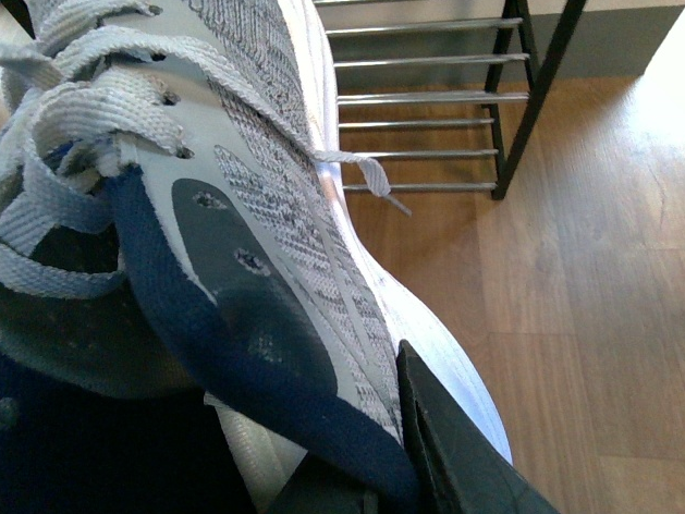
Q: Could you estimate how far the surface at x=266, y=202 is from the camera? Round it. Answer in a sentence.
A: The estimated depth of the surface at x=266, y=202 from the camera is 3 inches.
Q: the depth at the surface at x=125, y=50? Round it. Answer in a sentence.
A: Relative to the camera, the surface at x=125, y=50 sits at a depth of 3 inches.
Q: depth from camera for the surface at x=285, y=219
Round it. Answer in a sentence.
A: From the lens, the surface at x=285, y=219 is about 3 inches away.
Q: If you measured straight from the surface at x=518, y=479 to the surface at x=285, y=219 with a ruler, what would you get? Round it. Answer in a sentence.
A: The segment joining the surface at x=518, y=479 and the surface at x=285, y=219 has a length of 2 inches.
